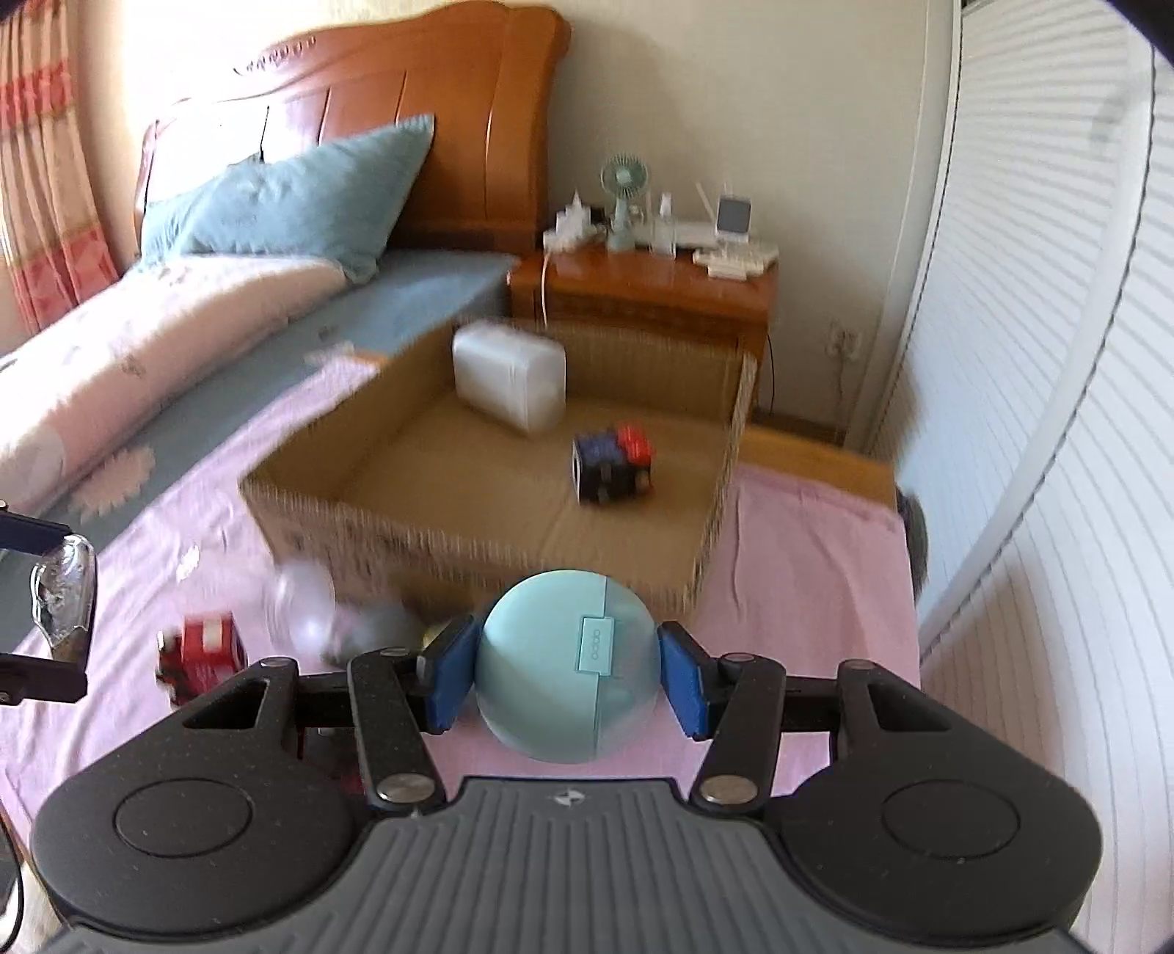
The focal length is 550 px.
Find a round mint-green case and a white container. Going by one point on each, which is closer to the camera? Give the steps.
Round mint-green case: pixel (566, 665), depth ≈ 11.8 cm
White container: pixel (511, 386), depth ≈ 38.5 cm
Compare the depths: 11.8 < 38.5
Closer: round mint-green case
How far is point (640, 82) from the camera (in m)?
0.93
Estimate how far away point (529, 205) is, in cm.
101.2
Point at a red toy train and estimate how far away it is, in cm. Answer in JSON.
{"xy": [202, 646], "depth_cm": 21.7}
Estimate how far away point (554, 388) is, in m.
0.39
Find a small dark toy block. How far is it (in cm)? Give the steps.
Position in the image: (613, 465)
Opposite edges: (571, 473), (651, 458)
Apparent size = √((651 − 571)² + (473 − 458)²) = 81 px
Real size ≈ 4.9 cm
Depth = focal length × real size / apparent size = 550 × 4.9 / 81 = 33.3 cm
